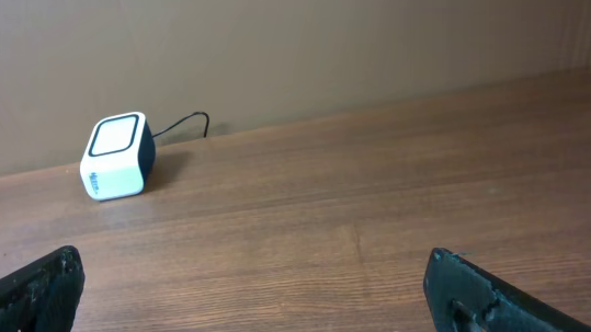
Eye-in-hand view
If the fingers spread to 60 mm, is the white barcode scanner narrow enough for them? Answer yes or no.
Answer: no
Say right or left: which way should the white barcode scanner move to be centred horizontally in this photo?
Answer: right
